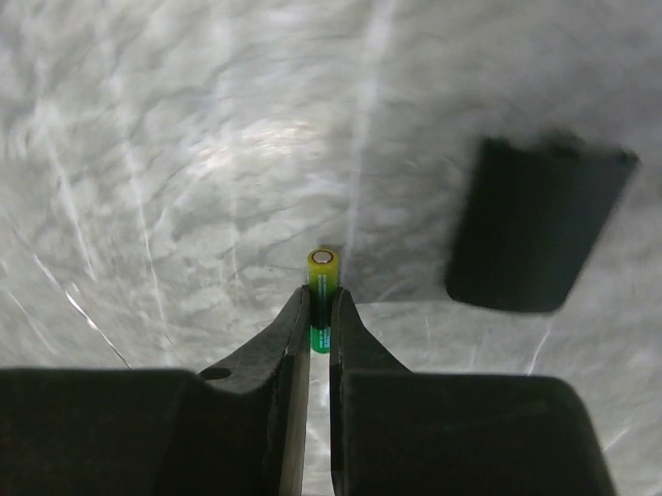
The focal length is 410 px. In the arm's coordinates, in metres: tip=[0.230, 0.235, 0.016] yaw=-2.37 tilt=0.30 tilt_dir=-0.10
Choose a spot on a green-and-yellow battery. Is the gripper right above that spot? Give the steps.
Green-and-yellow battery: at (323, 258)
Spot straight below the gripper: (326, 289)
Error right in the picture ~ 0.000 m
Error up in the picture ~ 0.018 m
Picture right, in the arm's axes = (cos(yaw), sin(yaw)) = (cos(-2.37), sin(-2.37)) = (-0.717, -0.697)
Picture up, in the arm's axes = (-sin(yaw), cos(yaw)) = (0.697, -0.717)
Move = error right * picture right + error up * picture up = 0.000 * (-0.717, -0.697) + 0.018 * (0.697, -0.717) = (0.013, -0.013) m
Target = tip + move = (0.230, 0.235) + (0.013, -0.013) = (0.243, 0.222) m
Length of the move = sqrt(0.013**2 + (-0.013)**2) = 0.018 m
Lined up (within 0.02 m)? 0.018 < 0.02, so yes
